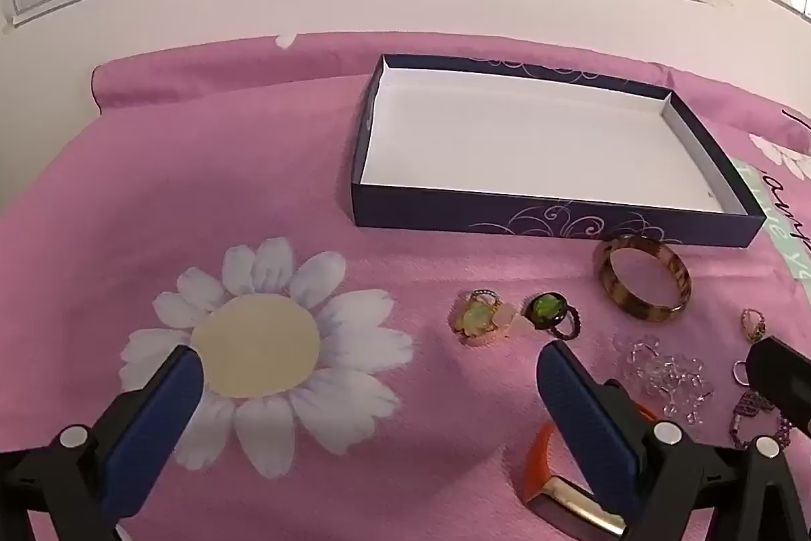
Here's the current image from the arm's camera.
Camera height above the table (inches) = 6
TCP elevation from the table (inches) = 2
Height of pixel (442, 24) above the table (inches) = 2
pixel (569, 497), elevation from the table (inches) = 1
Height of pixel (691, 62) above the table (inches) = 2
